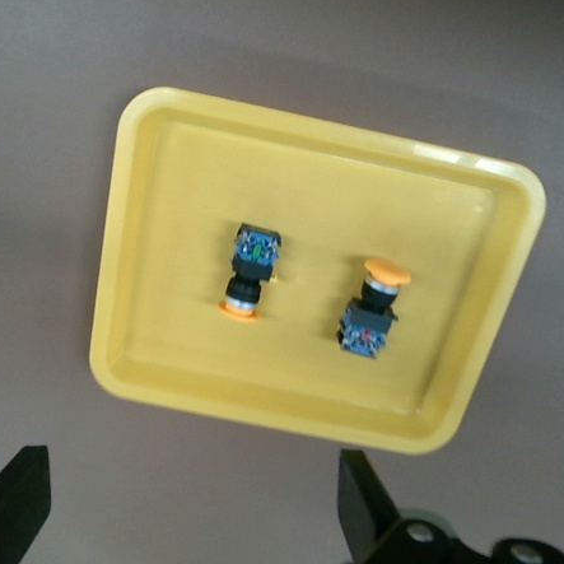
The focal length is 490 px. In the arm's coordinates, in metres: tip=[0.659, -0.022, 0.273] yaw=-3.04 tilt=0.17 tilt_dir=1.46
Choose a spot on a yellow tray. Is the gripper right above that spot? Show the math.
Yellow tray: at (206, 164)
Where the gripper would land: (227, 260)
Offset right in the image ≈ -0.016 m
Offset up in the image ≈ 0.081 m
Image right, in the arm's axes = (cos(yaw), sin(yaw)) = (cos(-3.04), sin(-3.04)) = (-0.995, -0.101)
Image up, in the arm's axes = (-sin(yaw), cos(yaw)) = (0.101, -0.995)
Move = offset right * image right + offset up * image up = -0.016 * (-0.995, -0.101) + 0.081 * (0.101, -0.995) = (0.024, -0.079) m
New position = tip + move = (0.659, -0.022) + (0.024, -0.079) = (0.683, -0.101) m
Length of the move = sqrt(0.024^2 + (-0.079)^2) = 0.083 m
Lined up (within 0.02 m)? 0.083 >= 0.02, so no
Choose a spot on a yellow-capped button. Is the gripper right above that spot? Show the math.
Yellow-capped button: at (385, 271)
Where the gripper would land: (227, 260)
Offset right in the image ≈ 0.128 m
Offset up in the image ≈ -0.003 m
Image right, in the arm's axes = (cos(yaw), sin(yaw)) = (cos(-3.04), sin(-3.04)) = (-0.995, -0.101)
Image up, in the arm's axes = (-sin(yaw), cos(yaw)) = (0.101, -0.995)
Move = offset right * image right + offset up * image up = 0.128 * (-0.995, -0.101) + (-0.003) * (0.101, -0.995) = (-0.128, -0.010) m
New position = tip + move = (0.659, -0.022) + (-0.128, -0.010) = (0.531, -0.032) m
Length of the move = sqrt((-0.128)^2 + (-0.010)^2) = 0.128 m
Lined up (within 0.02 m)? 0.128 >= 0.02, so no
